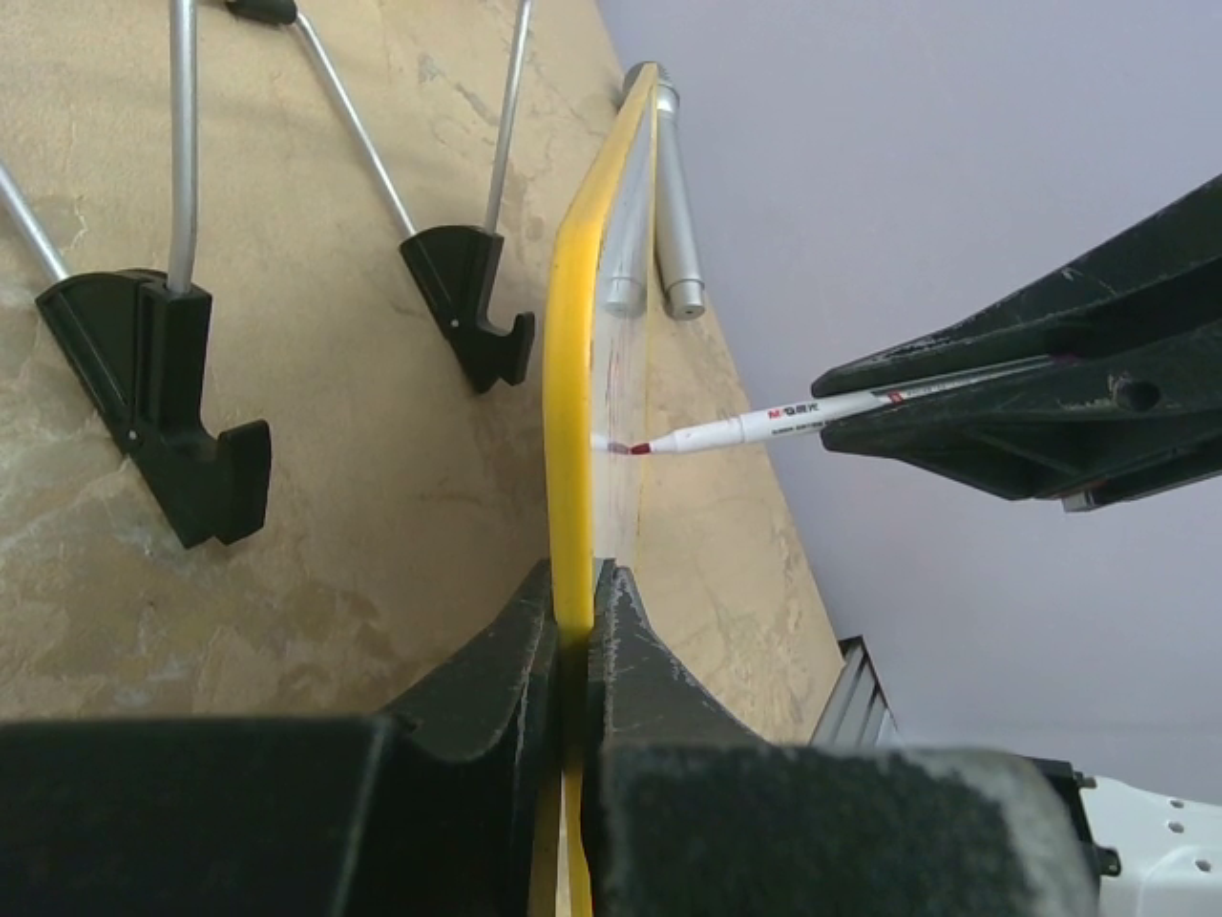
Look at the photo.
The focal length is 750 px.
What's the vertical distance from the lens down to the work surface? 19.1 cm
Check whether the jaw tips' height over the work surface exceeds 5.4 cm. yes
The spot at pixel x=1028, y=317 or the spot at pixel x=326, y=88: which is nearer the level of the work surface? the spot at pixel x=326, y=88
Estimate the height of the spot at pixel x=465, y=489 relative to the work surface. 0.0 cm
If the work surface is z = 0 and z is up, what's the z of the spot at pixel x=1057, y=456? 20.0 cm
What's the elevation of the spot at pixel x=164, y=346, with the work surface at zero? 3.1 cm
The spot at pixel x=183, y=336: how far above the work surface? 3.4 cm
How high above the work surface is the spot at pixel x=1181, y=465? 22.9 cm
